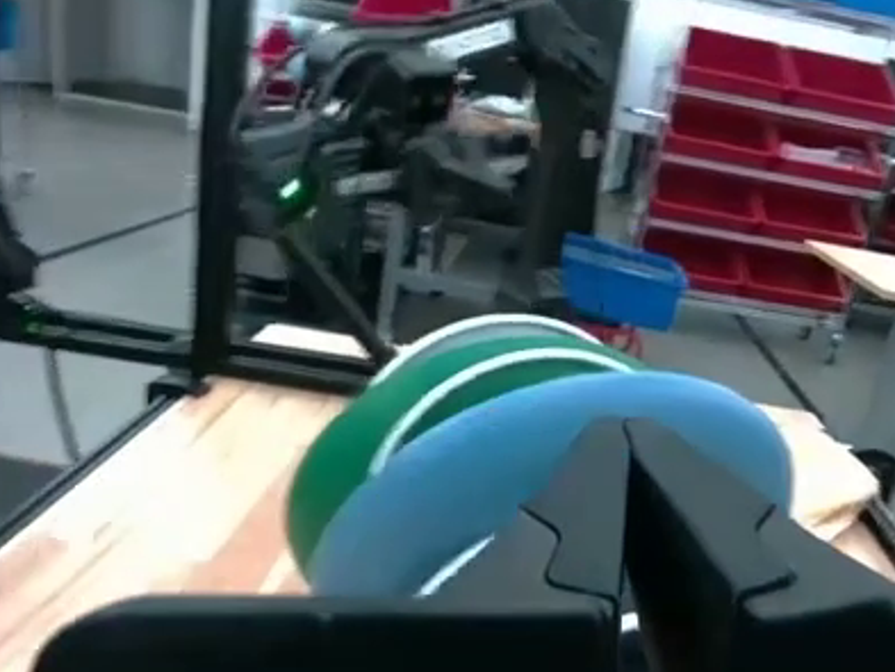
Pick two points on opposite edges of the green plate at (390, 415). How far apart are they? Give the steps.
Real size: about 17.6 cm
Opposite edges: (287, 502), (573, 336)
Size in pixels = sqrt((573 - 287)^2 + (502 - 336)^2) = 331 px
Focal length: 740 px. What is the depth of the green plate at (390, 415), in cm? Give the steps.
Distance from the camera = focal length * real size / size in pixels = 740 * 17.6 / 331 = 39.3 cm
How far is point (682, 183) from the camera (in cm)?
376.4
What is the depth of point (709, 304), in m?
3.870
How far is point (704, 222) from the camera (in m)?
3.722
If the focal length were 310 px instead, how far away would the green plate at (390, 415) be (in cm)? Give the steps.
Distance from the camera = focal length * real size / size in pixels = 310 * 17.6 / 331 = 16.5 cm
